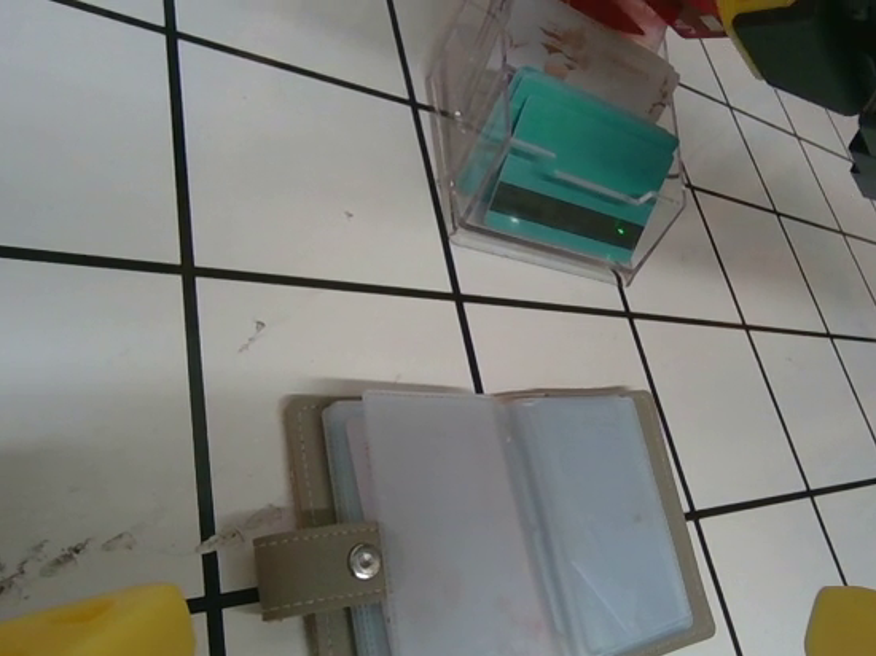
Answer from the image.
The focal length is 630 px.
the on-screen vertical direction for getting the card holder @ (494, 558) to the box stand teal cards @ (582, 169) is up
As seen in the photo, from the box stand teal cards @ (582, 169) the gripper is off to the left.
